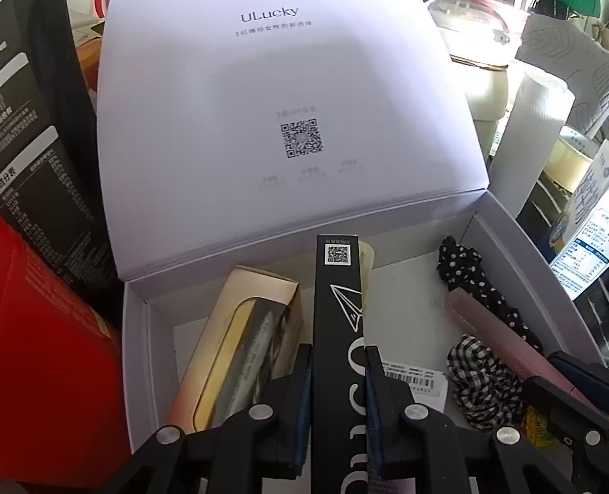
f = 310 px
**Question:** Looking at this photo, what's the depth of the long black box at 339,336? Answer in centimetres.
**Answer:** Approximately 10.5 cm.

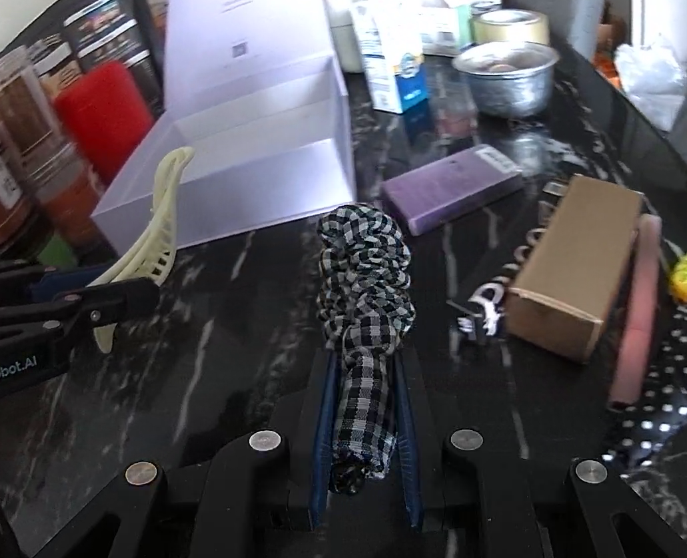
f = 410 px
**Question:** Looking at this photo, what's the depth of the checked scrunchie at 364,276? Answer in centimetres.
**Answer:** Approximately 13.5 cm.

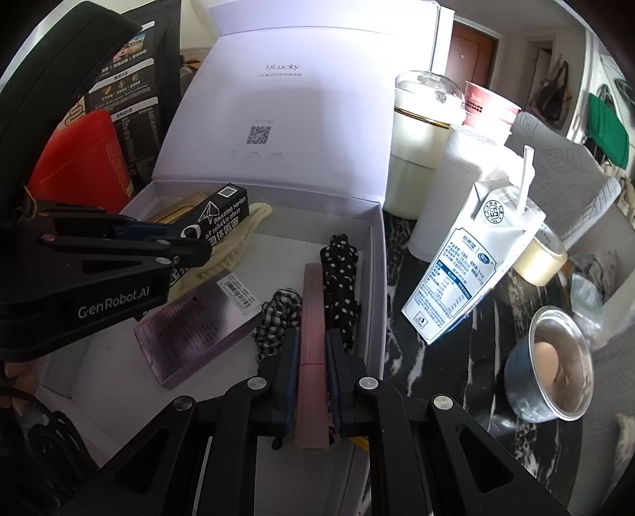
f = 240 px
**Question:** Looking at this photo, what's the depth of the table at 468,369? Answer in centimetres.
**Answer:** Approximately 15.3 cm.

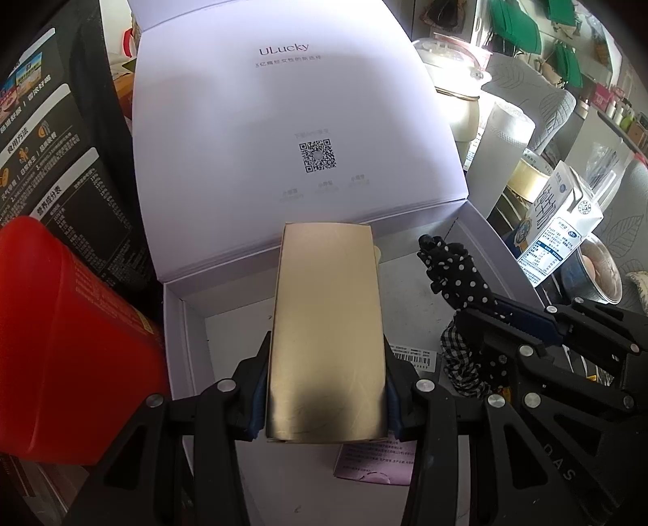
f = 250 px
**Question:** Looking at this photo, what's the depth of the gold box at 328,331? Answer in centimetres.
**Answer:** Approximately 9.4 cm.

